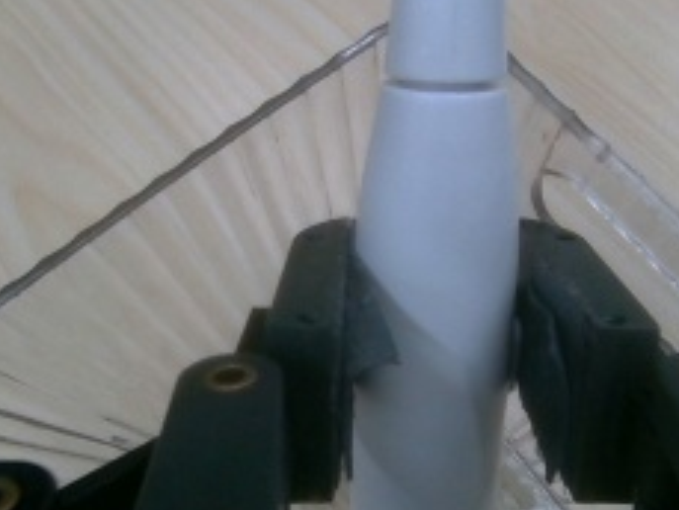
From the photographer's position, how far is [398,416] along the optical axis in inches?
3.68

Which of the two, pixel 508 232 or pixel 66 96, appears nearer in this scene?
pixel 508 232

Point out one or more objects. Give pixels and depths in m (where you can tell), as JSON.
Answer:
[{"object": "electric toothbrush", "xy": [437, 170], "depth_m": 0.081}, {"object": "clear plastic container", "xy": [114, 259]}]

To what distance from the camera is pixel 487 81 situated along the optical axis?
0.078 metres

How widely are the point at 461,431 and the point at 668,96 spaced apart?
0.181 m

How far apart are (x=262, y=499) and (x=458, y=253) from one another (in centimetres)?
4.2

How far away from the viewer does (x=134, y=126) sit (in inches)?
8.91

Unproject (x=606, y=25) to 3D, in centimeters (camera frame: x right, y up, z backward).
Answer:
(10.1, 8.7, -23.5)

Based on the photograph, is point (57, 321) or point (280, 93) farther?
point (280, 93)

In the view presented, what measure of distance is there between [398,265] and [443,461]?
0.104ft

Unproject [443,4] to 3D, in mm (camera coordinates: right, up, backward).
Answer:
(13, 31, -77)

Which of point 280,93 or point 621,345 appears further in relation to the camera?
point 280,93

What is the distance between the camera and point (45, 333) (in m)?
0.198

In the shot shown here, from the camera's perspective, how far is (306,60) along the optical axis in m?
0.234

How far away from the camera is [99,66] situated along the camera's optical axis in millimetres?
237

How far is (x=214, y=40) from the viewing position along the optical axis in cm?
24.0

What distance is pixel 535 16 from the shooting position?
0.237m

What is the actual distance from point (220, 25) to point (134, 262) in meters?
0.098
